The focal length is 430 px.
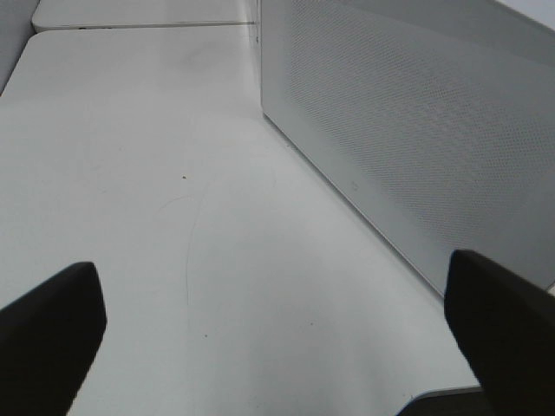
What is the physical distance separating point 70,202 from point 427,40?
383 mm

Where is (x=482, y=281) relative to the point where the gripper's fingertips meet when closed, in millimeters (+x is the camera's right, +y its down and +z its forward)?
(49, -10, -18)

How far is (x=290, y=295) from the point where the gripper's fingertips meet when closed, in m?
0.278

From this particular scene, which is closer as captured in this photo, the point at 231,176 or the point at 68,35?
the point at 231,176

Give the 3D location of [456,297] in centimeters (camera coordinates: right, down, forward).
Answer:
(4.9, 2.9, 11.6)

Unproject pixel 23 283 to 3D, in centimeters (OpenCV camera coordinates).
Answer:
(-23.3, 8.8, 39.9)

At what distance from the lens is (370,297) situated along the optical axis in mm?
390

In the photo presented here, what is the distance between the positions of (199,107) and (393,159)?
299 mm

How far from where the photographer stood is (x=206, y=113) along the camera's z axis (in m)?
0.557

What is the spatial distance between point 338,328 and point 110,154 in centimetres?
32.7

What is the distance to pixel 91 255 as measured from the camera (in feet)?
1.375

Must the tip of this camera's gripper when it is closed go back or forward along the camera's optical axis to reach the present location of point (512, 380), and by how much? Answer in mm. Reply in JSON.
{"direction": "back", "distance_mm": 27}

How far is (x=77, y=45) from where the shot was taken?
66.0 cm

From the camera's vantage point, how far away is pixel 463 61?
261 millimetres

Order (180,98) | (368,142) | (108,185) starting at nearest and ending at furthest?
(368,142)
(108,185)
(180,98)

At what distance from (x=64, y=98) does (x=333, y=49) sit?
393 millimetres

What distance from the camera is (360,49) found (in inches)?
13.29

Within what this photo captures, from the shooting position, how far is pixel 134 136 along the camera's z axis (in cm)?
52.9

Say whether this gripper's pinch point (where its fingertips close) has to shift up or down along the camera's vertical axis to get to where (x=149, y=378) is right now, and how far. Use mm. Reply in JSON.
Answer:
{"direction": "down", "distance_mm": 120}

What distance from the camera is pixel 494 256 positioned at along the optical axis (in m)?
0.301

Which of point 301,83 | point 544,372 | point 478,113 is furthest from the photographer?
point 301,83

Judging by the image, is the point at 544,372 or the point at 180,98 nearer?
the point at 544,372

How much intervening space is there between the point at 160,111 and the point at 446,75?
15.17 inches

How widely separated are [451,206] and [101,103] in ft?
1.500

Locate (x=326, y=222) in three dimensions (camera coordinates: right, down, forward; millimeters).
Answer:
(53, 35, 445)

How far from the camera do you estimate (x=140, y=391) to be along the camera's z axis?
33.9 centimetres

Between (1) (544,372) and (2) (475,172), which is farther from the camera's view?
(2) (475,172)
